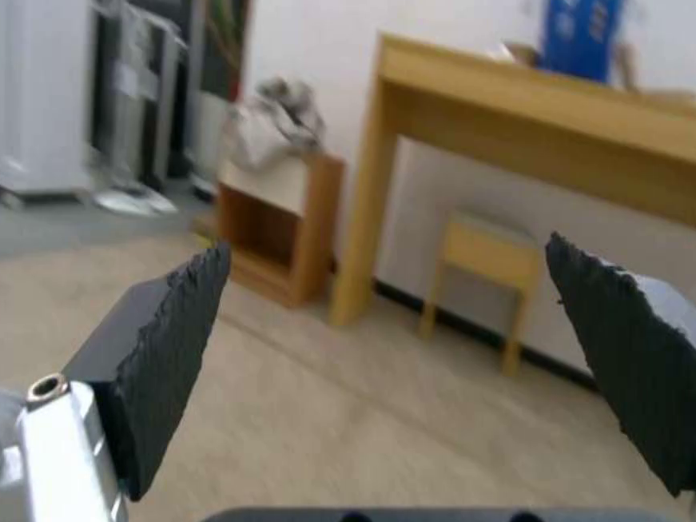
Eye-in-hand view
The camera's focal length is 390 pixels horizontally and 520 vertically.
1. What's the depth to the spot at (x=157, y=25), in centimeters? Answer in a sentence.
The depth is 215 centimetres.
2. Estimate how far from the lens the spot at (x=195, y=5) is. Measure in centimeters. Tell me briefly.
About 257 centimetres from the camera.
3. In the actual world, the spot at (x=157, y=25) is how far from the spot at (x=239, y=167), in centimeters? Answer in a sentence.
I get 118 centimetres.
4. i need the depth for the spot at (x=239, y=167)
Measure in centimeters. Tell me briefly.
146 centimetres, roughly.
